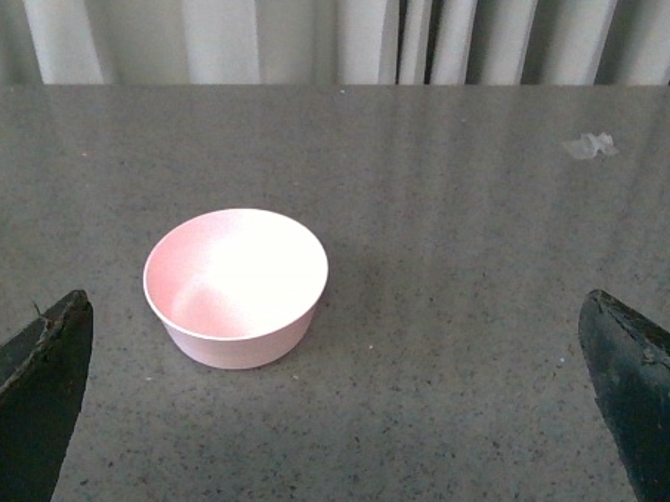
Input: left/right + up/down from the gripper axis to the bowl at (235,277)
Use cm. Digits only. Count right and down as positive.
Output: (-4.7, 21.6)
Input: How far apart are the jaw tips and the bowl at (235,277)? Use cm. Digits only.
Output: 34.6
